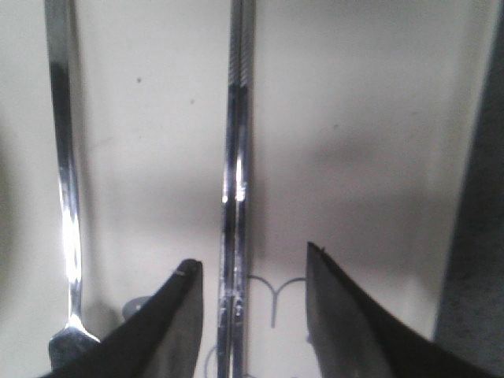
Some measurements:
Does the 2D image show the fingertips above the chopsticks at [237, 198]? no
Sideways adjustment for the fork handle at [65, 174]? 0.078 m to the left
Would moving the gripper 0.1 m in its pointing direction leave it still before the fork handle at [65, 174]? no
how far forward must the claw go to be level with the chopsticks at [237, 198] about 0.046 m
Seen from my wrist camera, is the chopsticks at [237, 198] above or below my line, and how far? 0.009 m up
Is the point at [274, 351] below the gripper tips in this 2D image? yes
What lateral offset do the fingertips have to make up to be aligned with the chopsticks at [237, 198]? 0.008 m to the left
